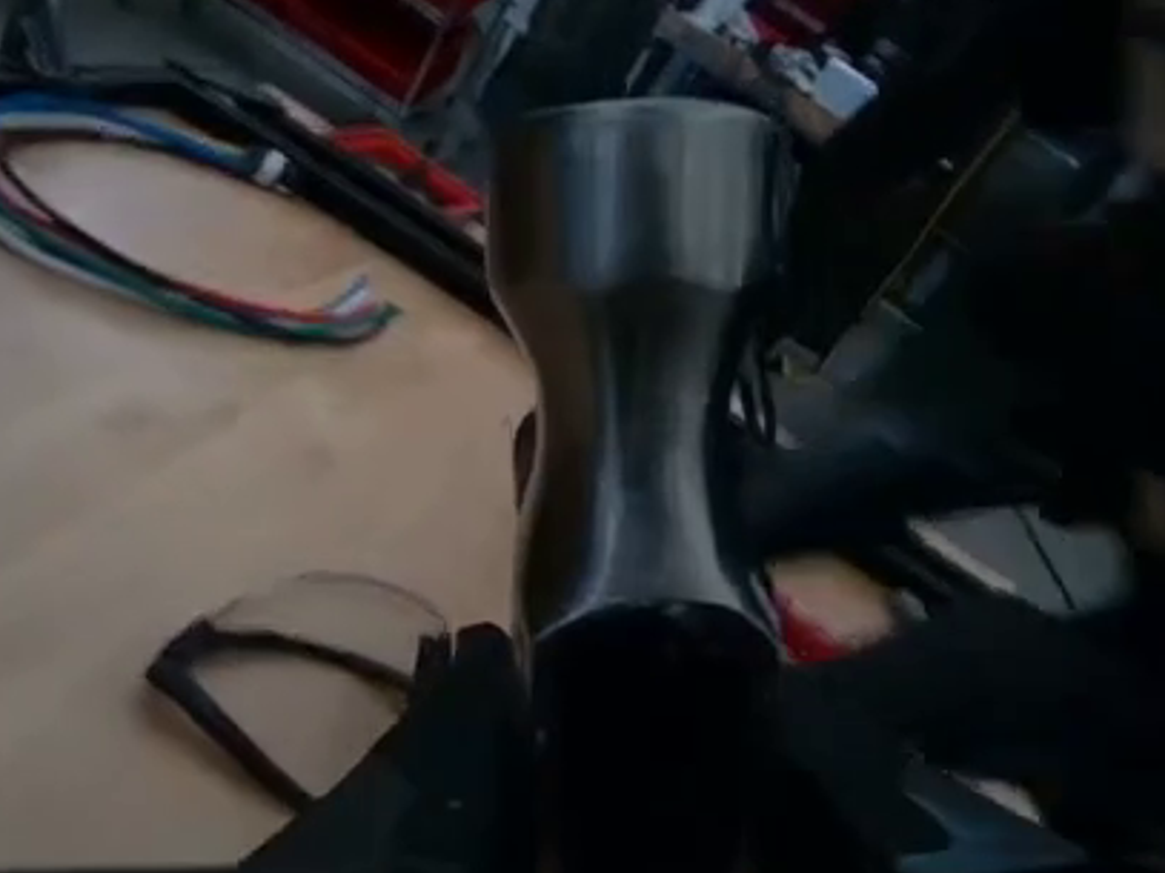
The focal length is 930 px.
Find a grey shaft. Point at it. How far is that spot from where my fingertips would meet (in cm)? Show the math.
Where the fingertips would meet: at (604, 676), depth ≈ 11.0 cm
Grey shaft: at (642, 178), depth ≈ 8.4 cm
Forward = object depth - fingertip depth = 8.4 - 11.0 = -2.6 cm
Right of the fingertips ≈ 0.1 cm
Down from the fingertips ≈ -4.9 cm
Total distance = √(forward² + right² + down²) = √((-2.6)² + 0.1² + (-4.9)²) = 5.5 cm
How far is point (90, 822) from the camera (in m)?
0.214
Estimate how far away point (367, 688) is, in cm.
29.4
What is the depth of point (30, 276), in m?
0.368
